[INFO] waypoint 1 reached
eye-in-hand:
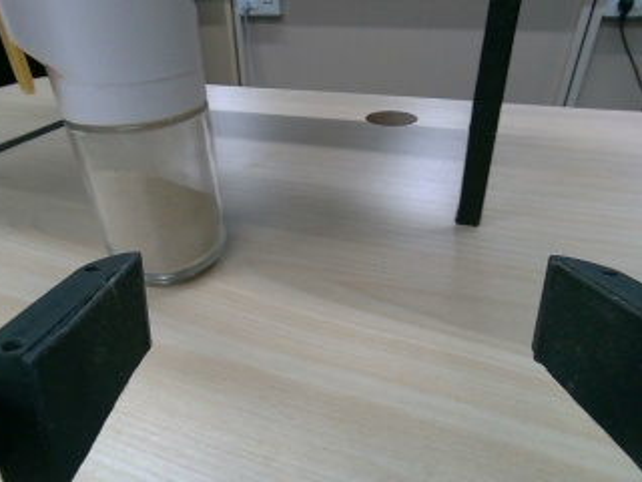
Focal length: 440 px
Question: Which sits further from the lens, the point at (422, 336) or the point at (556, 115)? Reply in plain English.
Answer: The point at (556, 115) is further away.

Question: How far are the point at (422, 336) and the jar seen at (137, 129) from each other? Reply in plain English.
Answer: Around 17.4 centimeters, point to point.

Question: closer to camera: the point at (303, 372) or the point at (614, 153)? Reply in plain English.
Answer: The point at (303, 372), by the look of it.

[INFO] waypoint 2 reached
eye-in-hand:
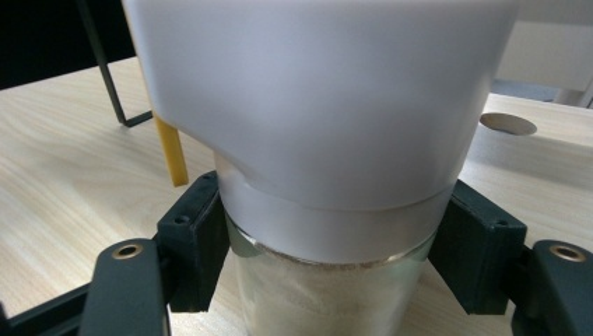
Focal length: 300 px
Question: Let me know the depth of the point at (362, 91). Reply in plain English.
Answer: Roughly 4.4 centimeters.

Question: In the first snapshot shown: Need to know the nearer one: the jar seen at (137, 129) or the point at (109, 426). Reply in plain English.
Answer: It's the point at (109, 426).

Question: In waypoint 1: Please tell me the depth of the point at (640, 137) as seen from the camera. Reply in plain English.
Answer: Depth: 47.1 centimeters.

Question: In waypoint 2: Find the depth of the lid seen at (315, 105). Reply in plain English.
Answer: It's about 4.5 centimeters away.

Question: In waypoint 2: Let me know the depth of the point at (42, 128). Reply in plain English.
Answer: 36.9 centimeters, roughly.

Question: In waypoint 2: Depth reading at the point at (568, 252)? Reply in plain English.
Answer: Somewhere near 6.5 centimeters.

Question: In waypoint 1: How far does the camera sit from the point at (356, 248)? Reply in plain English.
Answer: The point at (356, 248) sits about 29.6 centimeters away.

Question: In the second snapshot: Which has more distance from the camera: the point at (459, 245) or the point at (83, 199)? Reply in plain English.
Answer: The point at (83, 199) is more distant.

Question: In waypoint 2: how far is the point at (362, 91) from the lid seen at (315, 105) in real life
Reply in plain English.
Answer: About 0.7 centimeters.

